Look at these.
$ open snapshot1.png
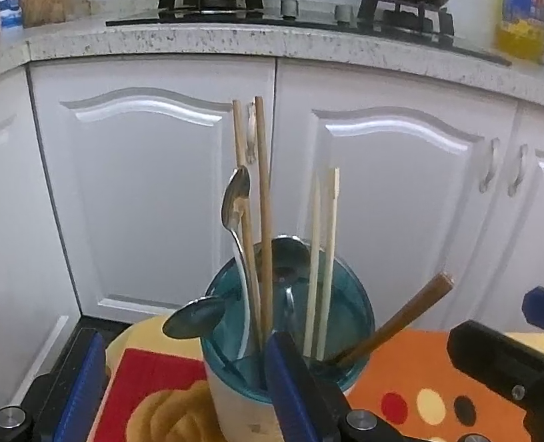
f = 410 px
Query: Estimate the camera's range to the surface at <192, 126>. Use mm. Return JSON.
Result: {"value_mm": 686}
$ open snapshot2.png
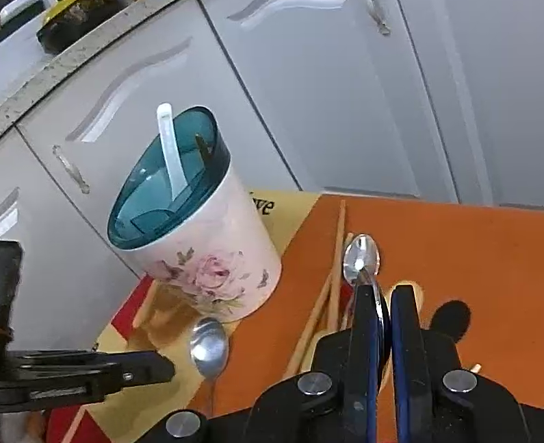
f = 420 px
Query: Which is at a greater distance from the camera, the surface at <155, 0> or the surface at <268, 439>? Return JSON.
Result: {"value": "surface at <155, 0>"}
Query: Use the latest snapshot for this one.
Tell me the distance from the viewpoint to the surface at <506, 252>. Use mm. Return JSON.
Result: {"value_mm": 266}
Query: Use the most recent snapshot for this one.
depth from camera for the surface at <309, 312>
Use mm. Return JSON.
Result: {"value_mm": 325}
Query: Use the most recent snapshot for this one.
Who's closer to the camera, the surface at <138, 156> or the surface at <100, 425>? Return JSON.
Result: {"value": "surface at <100, 425>"}
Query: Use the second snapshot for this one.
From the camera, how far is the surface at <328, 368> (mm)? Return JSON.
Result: {"value_mm": 90}
